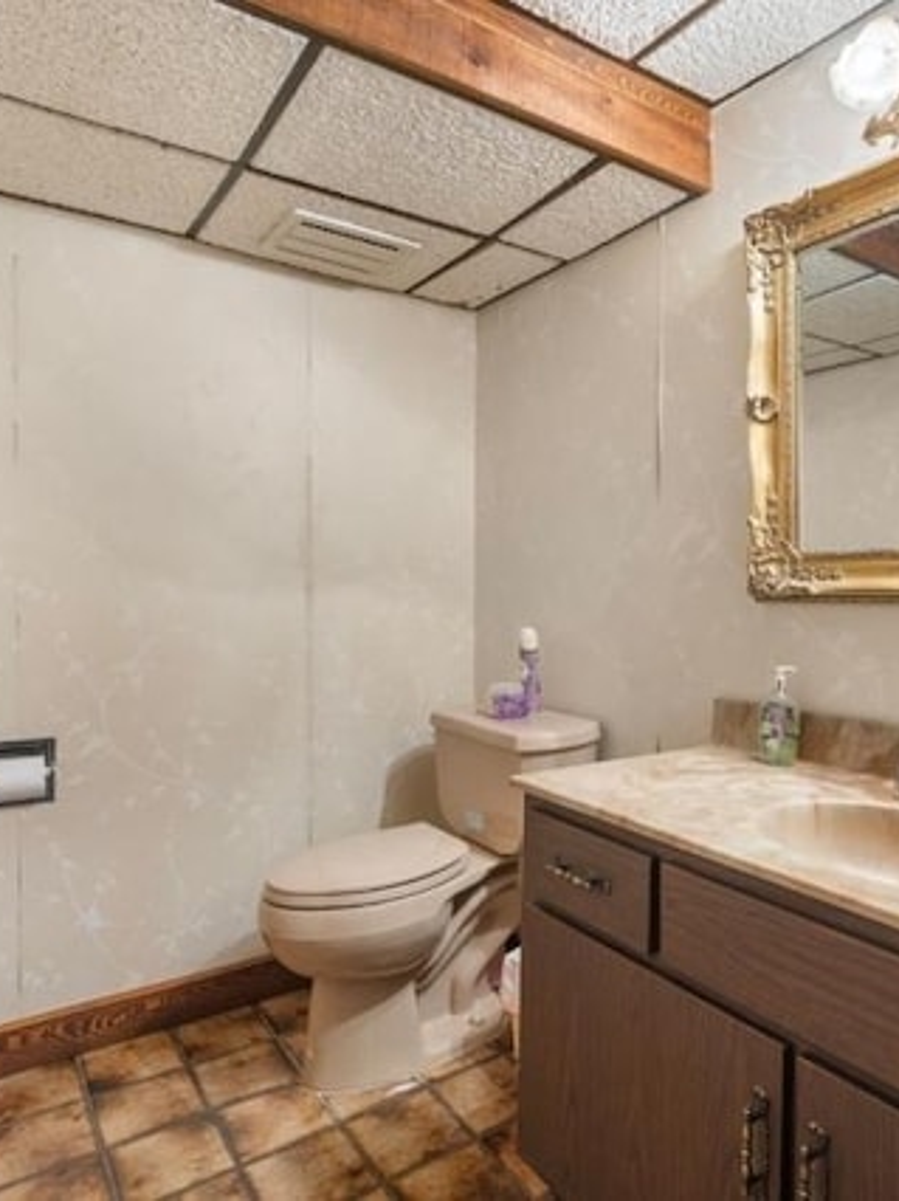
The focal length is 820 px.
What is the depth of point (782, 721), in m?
1.527
